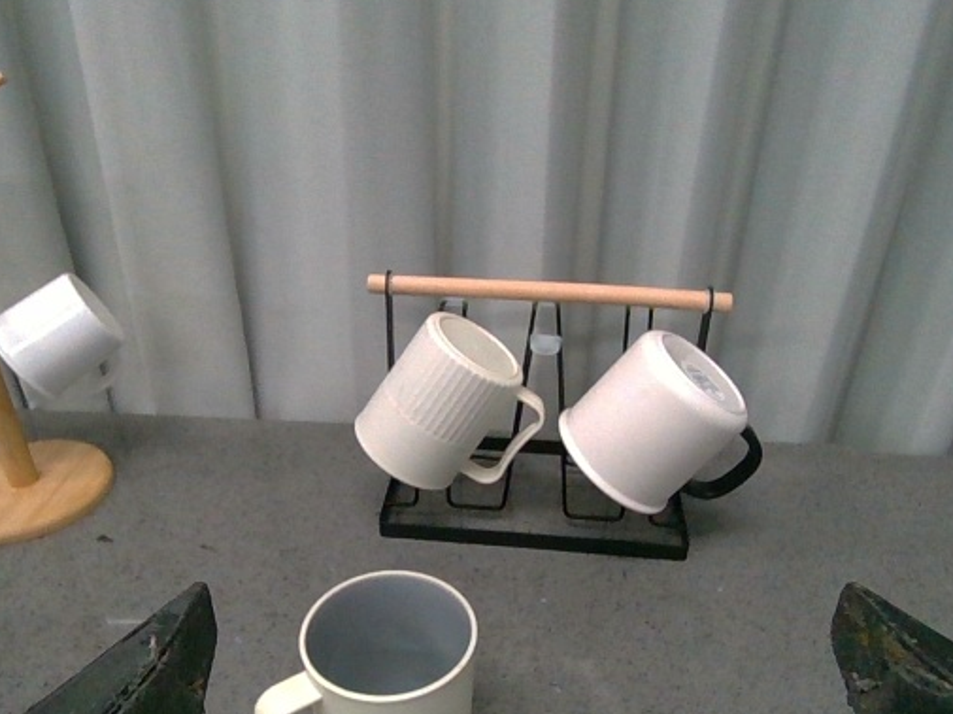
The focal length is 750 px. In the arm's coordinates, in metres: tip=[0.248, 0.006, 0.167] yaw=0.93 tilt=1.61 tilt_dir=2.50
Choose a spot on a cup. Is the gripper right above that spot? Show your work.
Cup: at (389, 699)
Spot straight below the gripper: below the image
Error right in the image ~ -0.037 m
Error up in the image ~ 0.152 m
Image right, in the arm's axes = (cos(yaw), sin(yaw)) = (cos(0.93), sin(0.93)) = (0.598, 0.802)
Image up, in the arm's axes = (-sin(yaw), cos(yaw)) = (-0.802, 0.598)
Move = error right * image right + error up * image up = -0.037 * (0.598, 0.802) + 0.152 * (-0.802, 0.598) = (-0.144, 0.061) m
New position = tip + move = (0.248, 0.006) + (-0.144, 0.061) = (0.104, 0.067) m
Length of the move = sqrt((-0.144)**2 + 0.061**2) = 0.156 m
Lined up (within 0.02 m)? 0.156 >= 0.02, so no
